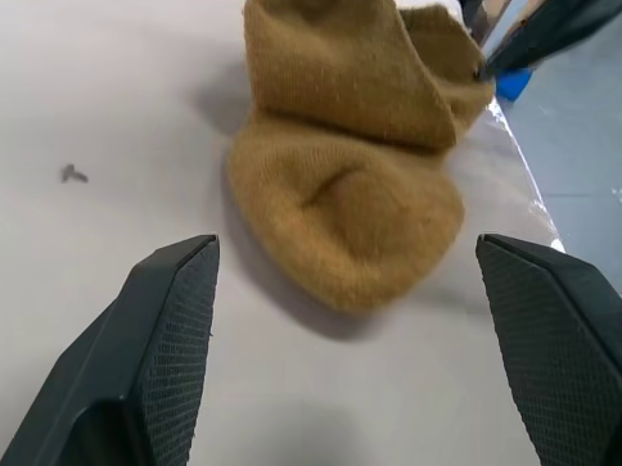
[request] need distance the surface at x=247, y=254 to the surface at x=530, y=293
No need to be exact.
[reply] 8cm
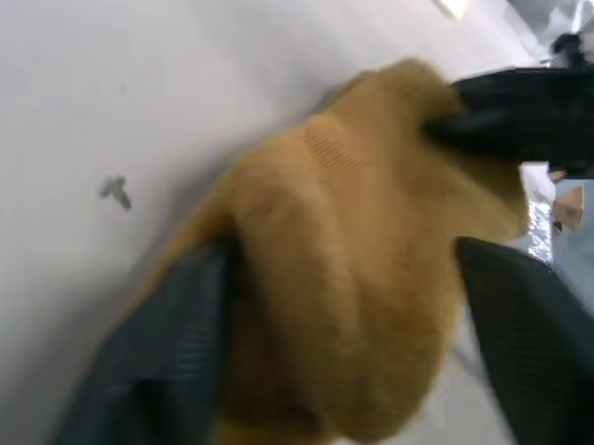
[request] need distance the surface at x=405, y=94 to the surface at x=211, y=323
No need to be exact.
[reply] 14cm
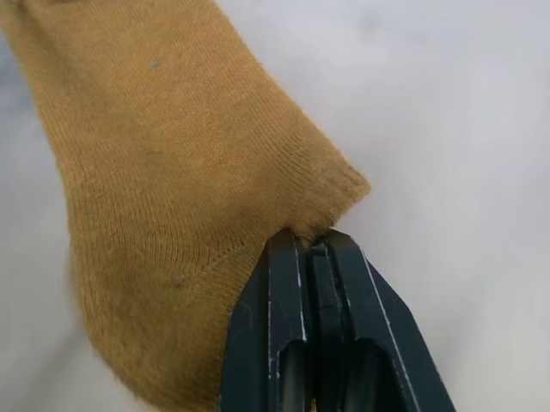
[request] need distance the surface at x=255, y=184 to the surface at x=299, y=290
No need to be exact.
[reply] 4cm
